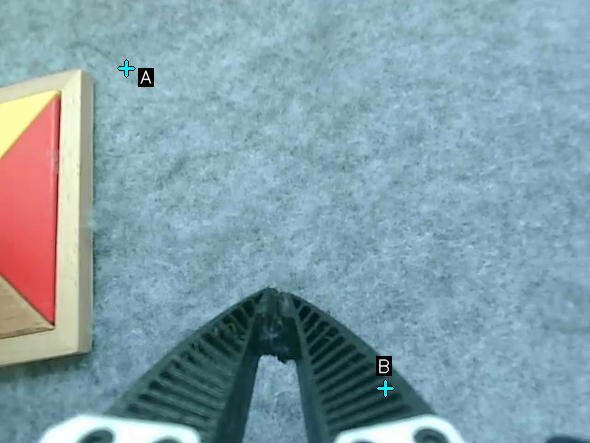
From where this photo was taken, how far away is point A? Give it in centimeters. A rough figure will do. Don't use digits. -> Nineteen centimetres
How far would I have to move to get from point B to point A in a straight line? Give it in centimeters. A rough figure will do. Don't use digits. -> Seventeen centimetres
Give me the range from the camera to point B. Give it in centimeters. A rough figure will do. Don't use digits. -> Nine centimetres
